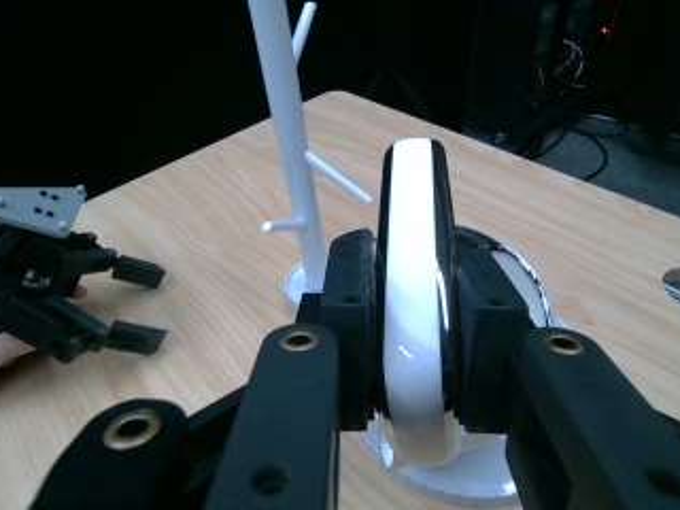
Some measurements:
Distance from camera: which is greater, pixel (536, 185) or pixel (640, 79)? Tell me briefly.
Pixel (640, 79), I'd say.
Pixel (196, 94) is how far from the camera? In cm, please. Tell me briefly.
Maybe 100 cm.
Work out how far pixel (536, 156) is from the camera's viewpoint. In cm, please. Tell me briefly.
It's roughly 169 cm from the lens.
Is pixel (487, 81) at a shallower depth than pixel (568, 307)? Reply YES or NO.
NO
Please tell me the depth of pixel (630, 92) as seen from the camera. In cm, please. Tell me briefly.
159 cm.
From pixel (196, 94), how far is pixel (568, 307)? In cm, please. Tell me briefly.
About 90 cm.
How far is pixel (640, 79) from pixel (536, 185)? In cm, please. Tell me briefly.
It comes to 139 cm.
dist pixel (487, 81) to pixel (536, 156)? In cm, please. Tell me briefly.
About 36 cm.
